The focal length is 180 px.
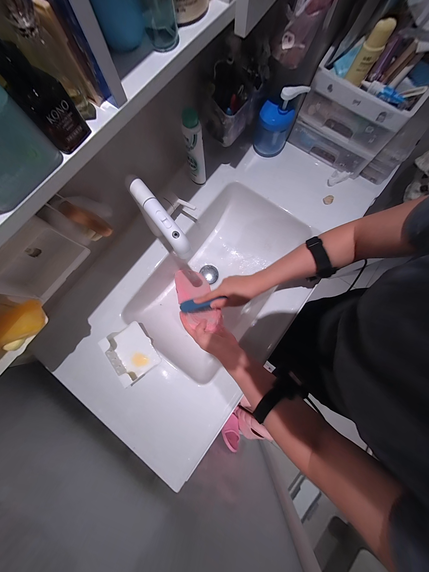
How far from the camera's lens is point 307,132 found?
0.51m

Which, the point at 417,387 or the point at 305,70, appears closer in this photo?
the point at 417,387

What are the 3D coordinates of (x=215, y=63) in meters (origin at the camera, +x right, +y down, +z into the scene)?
(0.002, -0.473, 0.387)

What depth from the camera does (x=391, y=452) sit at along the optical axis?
0.533 ft

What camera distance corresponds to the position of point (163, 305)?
579mm

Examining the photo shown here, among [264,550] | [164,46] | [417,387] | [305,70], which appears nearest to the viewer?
[417,387]

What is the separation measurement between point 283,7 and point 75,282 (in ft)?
2.24

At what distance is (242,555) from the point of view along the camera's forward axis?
496 mm

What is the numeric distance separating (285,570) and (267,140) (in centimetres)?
113.2

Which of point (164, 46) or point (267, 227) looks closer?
point (164, 46)

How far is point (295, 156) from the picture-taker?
21.86 inches

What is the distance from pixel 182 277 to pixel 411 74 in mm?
682

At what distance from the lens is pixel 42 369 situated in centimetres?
43.3

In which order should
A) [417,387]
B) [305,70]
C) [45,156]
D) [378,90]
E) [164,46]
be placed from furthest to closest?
1. [305,70]
2. [378,90]
3. [164,46]
4. [45,156]
5. [417,387]

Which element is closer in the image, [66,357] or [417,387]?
[417,387]

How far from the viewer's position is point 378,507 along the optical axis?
168 millimetres

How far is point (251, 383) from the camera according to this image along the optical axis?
0.33 m

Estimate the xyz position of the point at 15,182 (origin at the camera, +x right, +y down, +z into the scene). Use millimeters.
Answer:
(-198, -103, 181)

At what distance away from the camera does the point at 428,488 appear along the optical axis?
0.446ft

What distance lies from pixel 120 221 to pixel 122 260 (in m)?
0.10

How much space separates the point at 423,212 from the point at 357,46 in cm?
49.0

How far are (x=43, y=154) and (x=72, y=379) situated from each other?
46.5cm

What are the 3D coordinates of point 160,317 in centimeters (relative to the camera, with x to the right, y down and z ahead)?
(-16.5, 9.6, 55.7)
